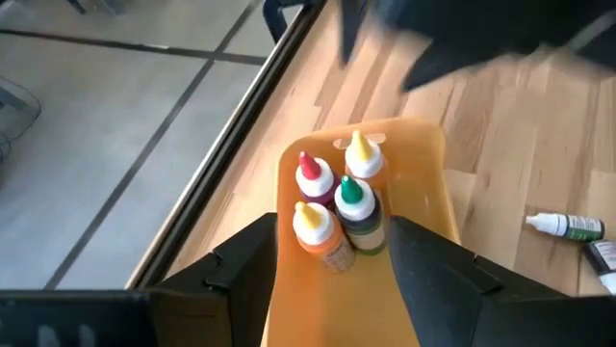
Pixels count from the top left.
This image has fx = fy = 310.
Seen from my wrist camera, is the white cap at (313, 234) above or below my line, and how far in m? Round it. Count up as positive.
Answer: -0.06
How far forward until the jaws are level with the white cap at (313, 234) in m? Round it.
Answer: 0.10
